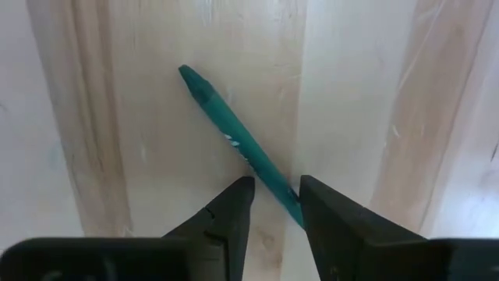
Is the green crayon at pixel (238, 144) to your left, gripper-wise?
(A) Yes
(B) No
A
